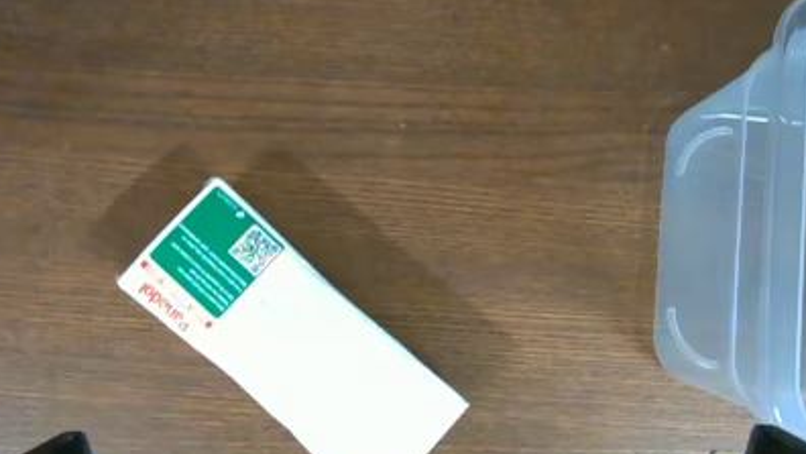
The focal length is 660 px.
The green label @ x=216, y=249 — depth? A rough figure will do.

I'd say 23 centimeters.

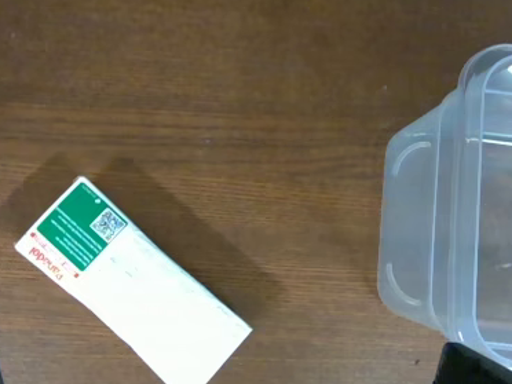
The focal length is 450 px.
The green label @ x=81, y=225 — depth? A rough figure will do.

I'd say 23 centimeters.

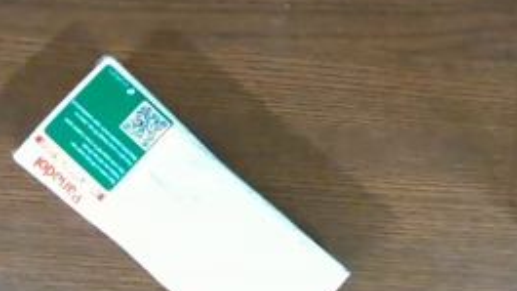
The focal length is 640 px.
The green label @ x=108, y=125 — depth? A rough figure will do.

I'd say 23 centimeters.

